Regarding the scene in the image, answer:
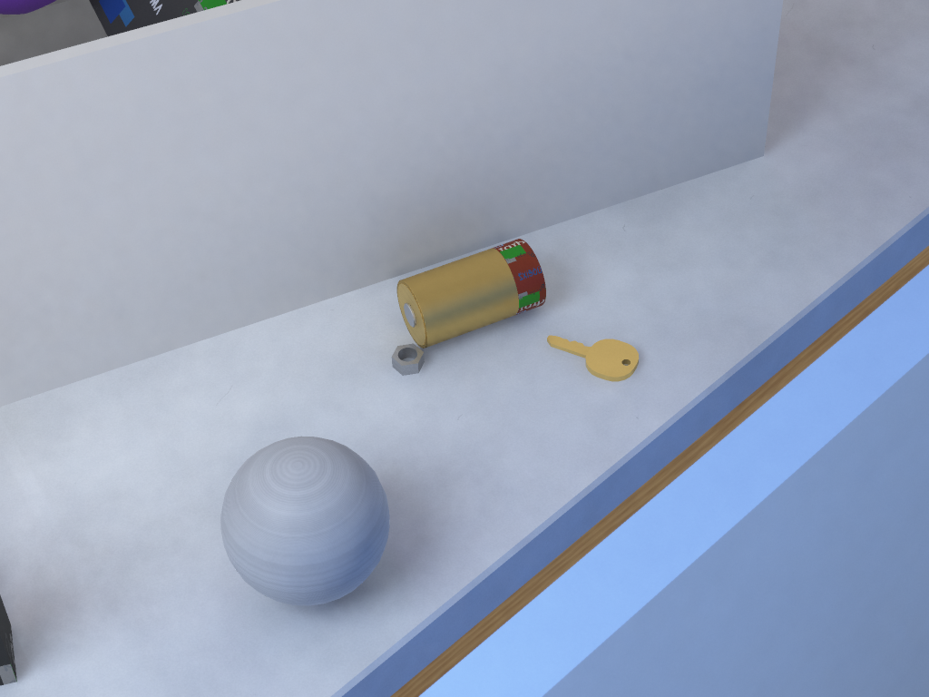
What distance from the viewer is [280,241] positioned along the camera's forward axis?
79.4cm

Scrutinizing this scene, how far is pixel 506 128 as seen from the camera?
31.79 inches

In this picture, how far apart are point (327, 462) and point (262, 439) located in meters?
0.10

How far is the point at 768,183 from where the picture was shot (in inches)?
34.71

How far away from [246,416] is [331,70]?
0.16 metres

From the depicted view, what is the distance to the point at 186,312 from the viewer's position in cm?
79.8

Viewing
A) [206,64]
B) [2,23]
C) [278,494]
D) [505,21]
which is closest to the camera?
[278,494]

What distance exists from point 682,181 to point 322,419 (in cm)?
23.4

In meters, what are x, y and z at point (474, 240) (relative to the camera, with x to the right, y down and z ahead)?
(0.005, -0.052, 0.847)

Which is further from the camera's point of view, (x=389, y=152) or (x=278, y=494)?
(x=389, y=152)

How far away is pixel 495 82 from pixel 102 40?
7.22 inches

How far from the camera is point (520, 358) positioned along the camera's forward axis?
0.80m

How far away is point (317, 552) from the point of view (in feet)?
2.17

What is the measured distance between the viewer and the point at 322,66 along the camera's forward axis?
73.9 centimetres

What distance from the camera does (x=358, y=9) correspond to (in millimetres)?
728

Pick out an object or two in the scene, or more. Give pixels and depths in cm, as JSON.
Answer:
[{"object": "battery", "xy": [471, 292], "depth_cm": 79.0}, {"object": "nut", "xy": [405, 354], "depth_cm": 80.0}]

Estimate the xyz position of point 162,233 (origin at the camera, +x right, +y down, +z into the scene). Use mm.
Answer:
(-131, -50, 761)

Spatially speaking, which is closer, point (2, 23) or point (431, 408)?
point (431, 408)
